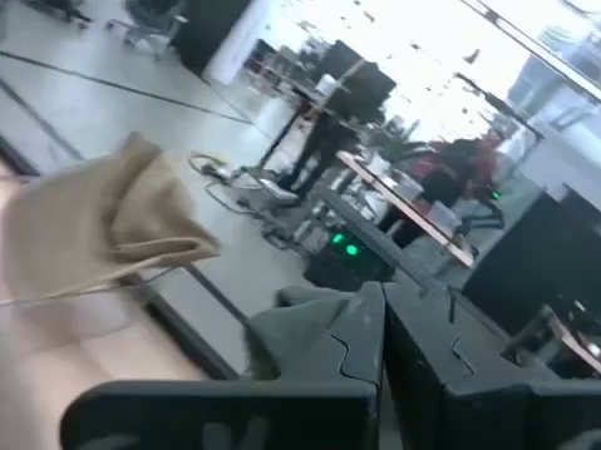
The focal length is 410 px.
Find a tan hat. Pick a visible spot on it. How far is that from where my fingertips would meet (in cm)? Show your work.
Where the fingertips would meet: at (382, 296), depth ≈ 10.9 cm
Tan hat: at (97, 222), depth ≈ 44.8 cm
Forward = object depth - fingertip depth = 44.8 - 10.9 = 33.9 cm
Right of the fingertips ≈ -28.2 cm
Down from the fingertips ≈ -2.3 cm
Distance = √(forward² + right² + down²) = √(33.9² + (-28.2)² + (-2.3)²) = 44.2 cm
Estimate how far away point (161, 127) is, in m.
3.420
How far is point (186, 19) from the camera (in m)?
4.649
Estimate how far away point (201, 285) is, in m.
2.138
